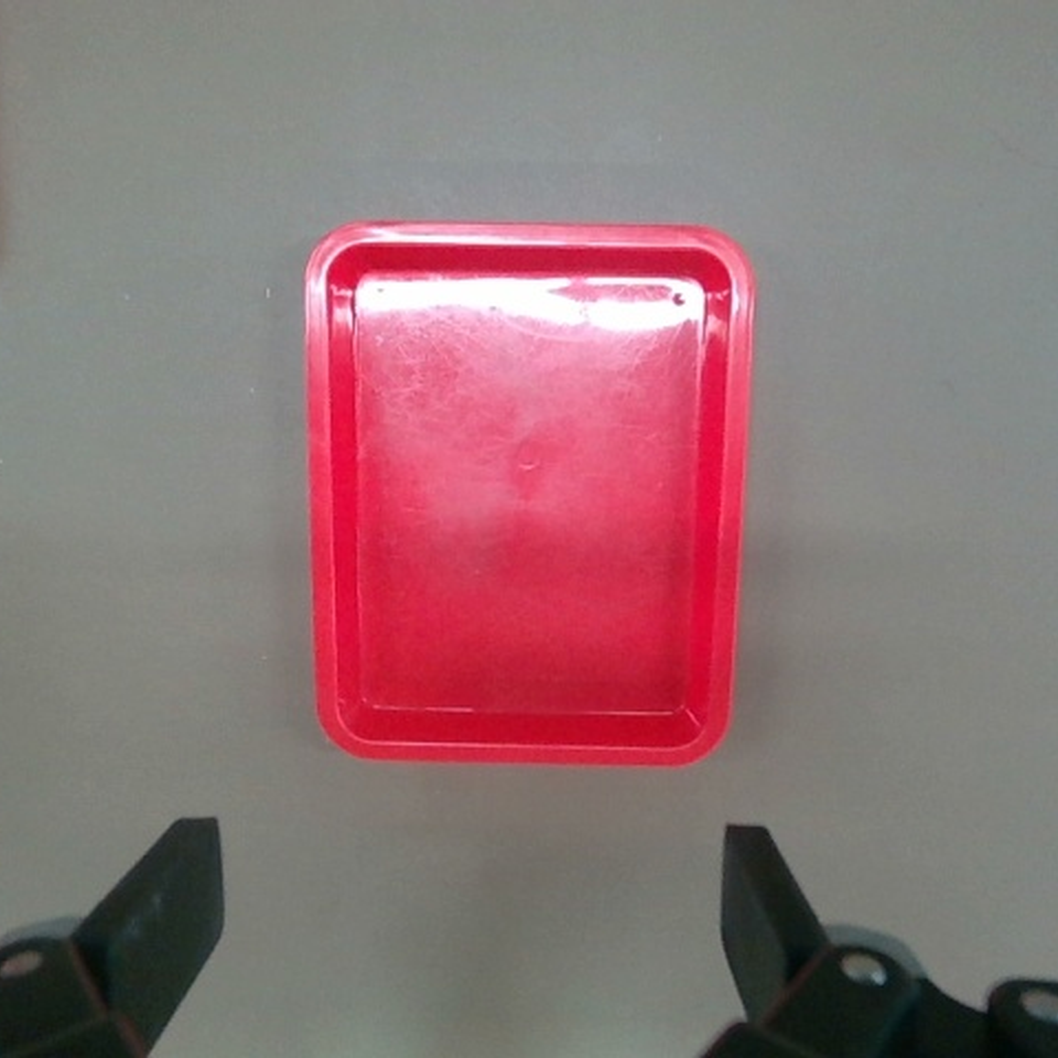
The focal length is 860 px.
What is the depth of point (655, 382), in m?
0.537
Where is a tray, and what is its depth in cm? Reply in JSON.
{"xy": [527, 497], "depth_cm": 55.0}
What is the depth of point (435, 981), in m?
0.609
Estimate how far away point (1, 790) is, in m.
0.592
